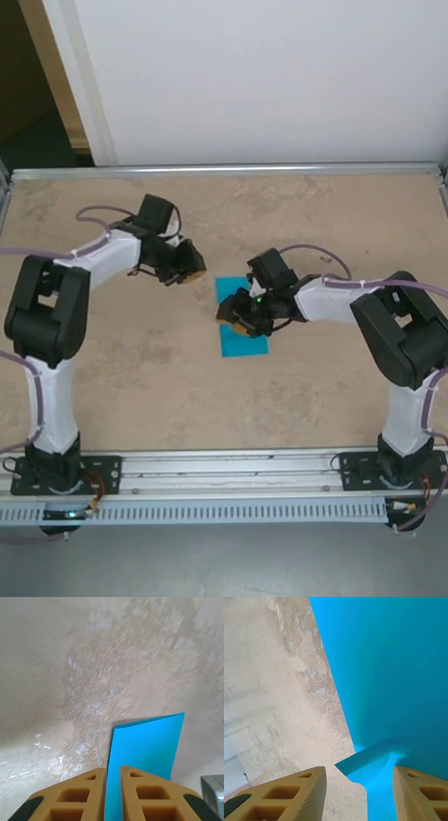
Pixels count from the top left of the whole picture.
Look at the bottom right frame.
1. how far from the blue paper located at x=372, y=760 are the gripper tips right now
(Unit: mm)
Something like 13 millimetres.
